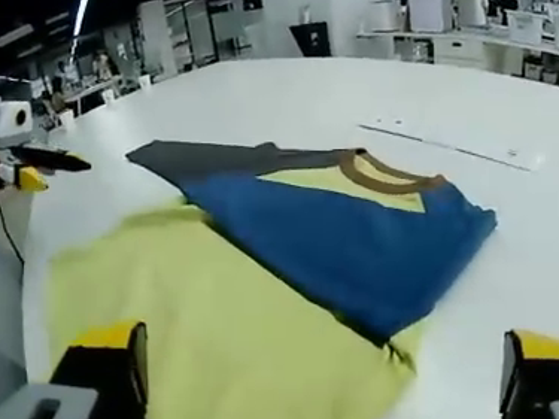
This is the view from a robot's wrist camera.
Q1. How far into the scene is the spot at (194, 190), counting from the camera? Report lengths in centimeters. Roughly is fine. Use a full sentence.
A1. From the lens, the spot at (194, 190) is about 39 cm away.

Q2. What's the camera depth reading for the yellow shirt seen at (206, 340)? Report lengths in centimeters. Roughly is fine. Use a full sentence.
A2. The camera's distance to the yellow shirt seen at (206, 340) comes out to 22 cm.

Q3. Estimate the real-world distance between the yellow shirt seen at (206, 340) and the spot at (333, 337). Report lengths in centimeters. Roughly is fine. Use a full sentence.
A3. The segment joining the yellow shirt seen at (206, 340) and the spot at (333, 337) has a length of 9 cm.

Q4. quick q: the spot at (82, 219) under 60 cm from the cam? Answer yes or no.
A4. Yes.

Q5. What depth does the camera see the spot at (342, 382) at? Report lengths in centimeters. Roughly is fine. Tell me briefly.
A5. The camera depth at the spot at (342, 382) is 17 cm.

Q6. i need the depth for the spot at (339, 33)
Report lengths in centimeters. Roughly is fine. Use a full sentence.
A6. In this image, the depth of the spot at (339, 33) is roughly 250 cm.

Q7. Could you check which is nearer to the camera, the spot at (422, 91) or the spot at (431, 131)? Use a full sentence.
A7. Depth-wise, of the spot at (422, 91) and the spot at (431, 131), the nearer is the spot at (431, 131).

